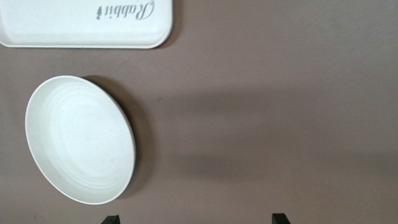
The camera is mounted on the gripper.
Q1. how far do I still have to push forward to be even with the plate at pixel (79, 139)
Give it in millimeters.
A1. 239

Q2. Compute the distance between the fingertips and the tray at pixel (87, 5). Give it in millimeters.
A2. 323

Q3. Which way is the plate at pixel (79, 139) from the gripper, left or right?
A3. left

